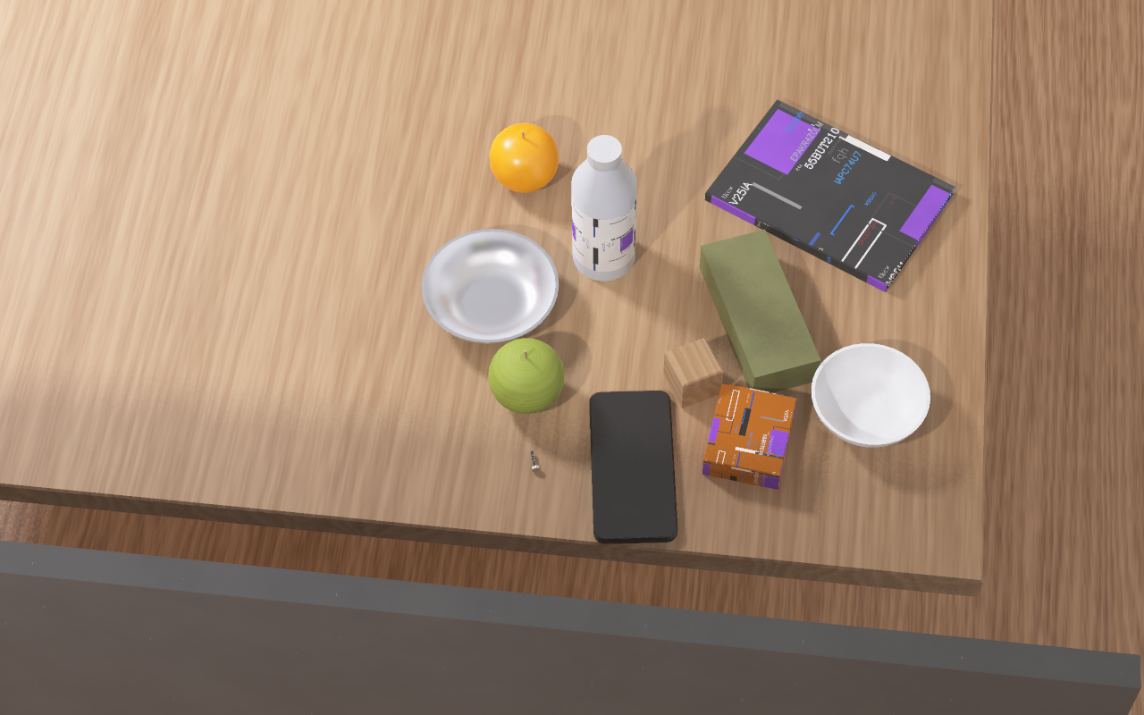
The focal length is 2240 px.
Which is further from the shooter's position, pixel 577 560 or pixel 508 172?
pixel 577 560

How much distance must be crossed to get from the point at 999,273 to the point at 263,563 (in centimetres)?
97.7

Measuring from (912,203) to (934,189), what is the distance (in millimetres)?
26

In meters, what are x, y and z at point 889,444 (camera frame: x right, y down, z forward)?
(0.273, 0.075, 1.922)

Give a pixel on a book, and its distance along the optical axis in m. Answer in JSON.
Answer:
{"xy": [830, 195], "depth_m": 2.081}

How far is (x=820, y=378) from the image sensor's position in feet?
6.430

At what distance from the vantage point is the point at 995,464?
264.5 cm

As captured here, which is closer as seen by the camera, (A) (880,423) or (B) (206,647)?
(B) (206,647)

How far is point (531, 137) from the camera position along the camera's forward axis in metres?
2.061

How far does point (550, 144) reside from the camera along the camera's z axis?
206.8cm

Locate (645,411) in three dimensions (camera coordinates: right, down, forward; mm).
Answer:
(65, 47, 1962)

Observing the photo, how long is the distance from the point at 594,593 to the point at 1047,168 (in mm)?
841

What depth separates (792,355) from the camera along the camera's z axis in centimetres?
196.1

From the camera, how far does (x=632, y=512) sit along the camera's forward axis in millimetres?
1909

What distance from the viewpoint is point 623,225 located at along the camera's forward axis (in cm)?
198.2

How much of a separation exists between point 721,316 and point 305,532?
0.778 m

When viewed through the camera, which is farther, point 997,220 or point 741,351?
point 997,220

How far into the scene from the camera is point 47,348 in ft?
6.606
